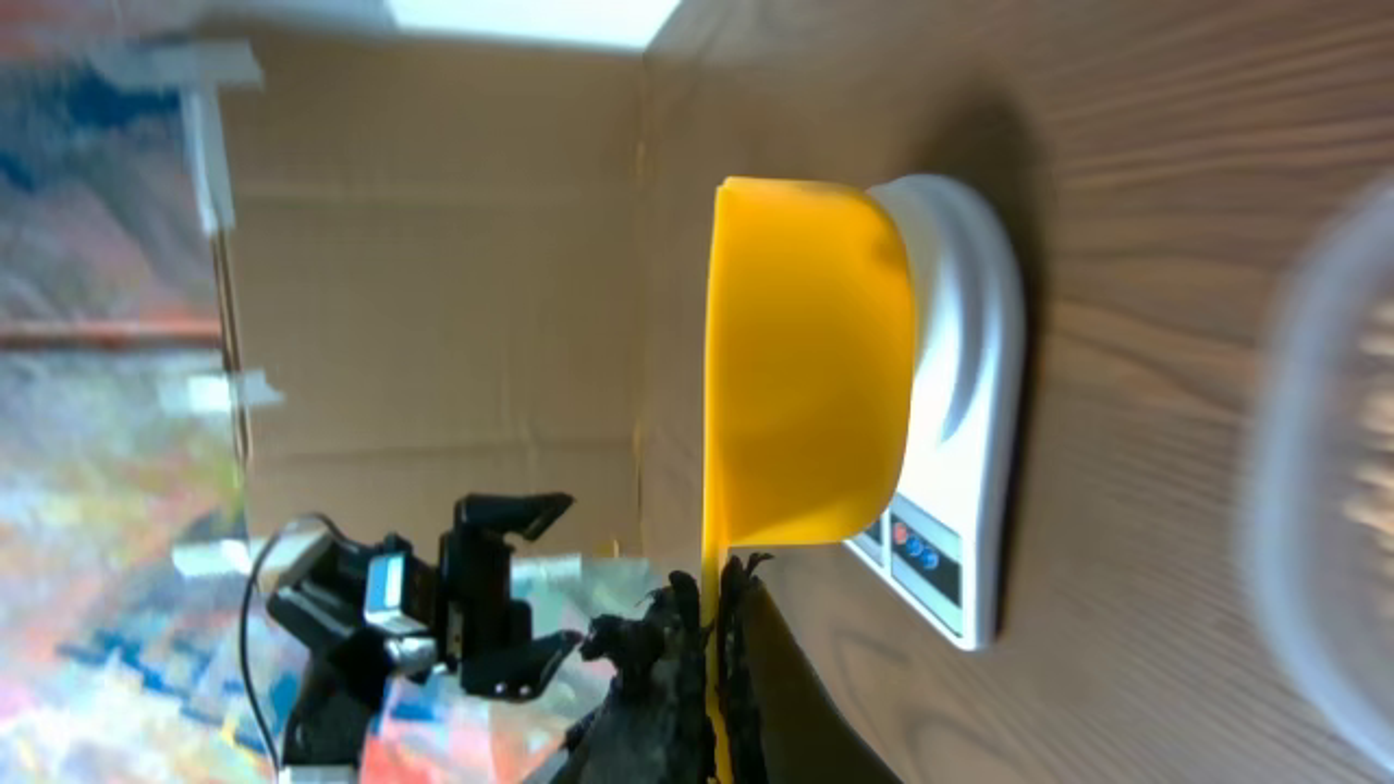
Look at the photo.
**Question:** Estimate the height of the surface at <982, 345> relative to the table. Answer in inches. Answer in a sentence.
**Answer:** Relative to the table, the height of the surface at <982, 345> is 1.0in.

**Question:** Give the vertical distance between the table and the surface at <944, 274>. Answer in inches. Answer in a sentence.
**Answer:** Measured up from the table, the surface at <944, 274> is at 1.5in.

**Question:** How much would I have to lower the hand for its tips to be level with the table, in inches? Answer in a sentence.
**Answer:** To bring its tips level with the table, the hand must descend 7.8in.

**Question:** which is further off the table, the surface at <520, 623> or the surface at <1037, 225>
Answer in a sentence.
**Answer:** Of the surface at <520, 623> and the surface at <1037, 225>, the surface at <520, 623> is higher.

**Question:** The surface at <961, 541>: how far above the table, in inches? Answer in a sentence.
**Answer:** Relative to the table, the height of the surface at <961, 541> is 0.9in.

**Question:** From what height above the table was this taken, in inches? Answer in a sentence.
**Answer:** The lens's height over the table is 8.7in.

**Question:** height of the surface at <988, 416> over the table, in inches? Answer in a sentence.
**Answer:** Relative to the table, the height of the surface at <988, 416> is 0.8in.

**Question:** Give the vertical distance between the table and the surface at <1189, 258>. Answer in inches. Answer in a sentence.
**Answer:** The surface at <1189, 258> is 0.0in above the table.

